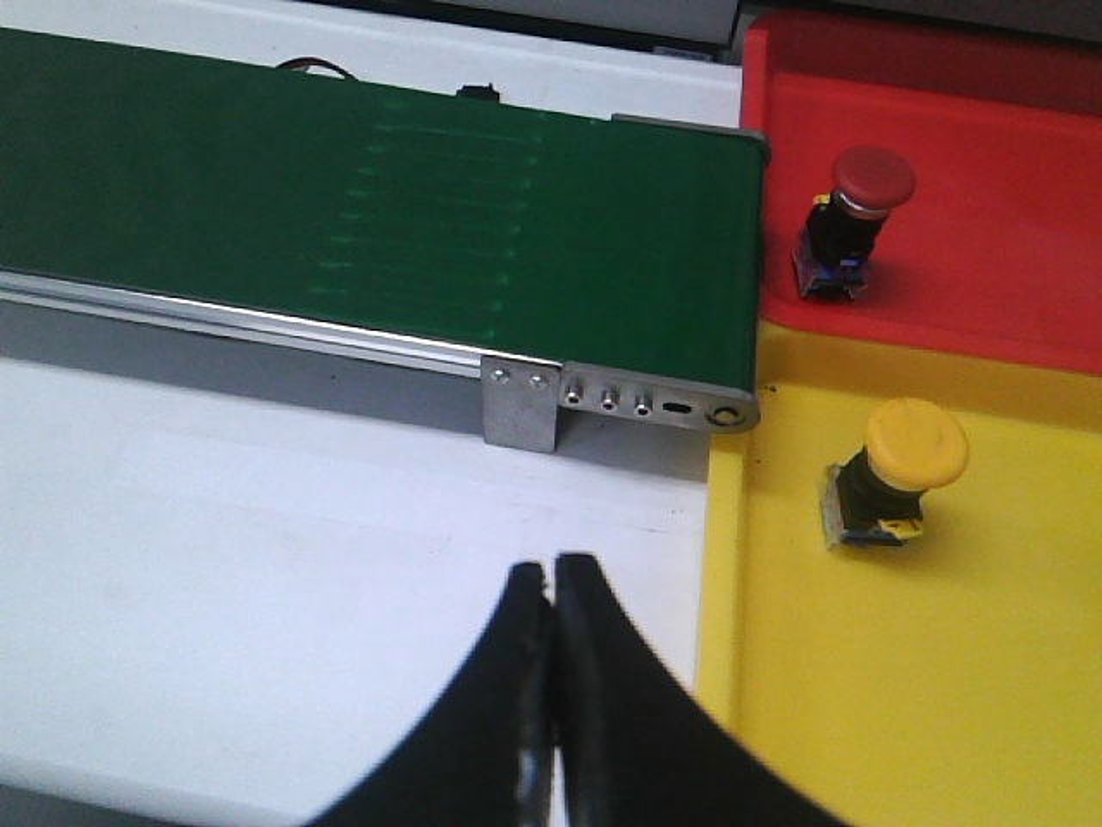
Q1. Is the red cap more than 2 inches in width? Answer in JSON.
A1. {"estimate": false}

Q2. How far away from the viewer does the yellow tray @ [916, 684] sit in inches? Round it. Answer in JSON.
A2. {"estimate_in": 14}

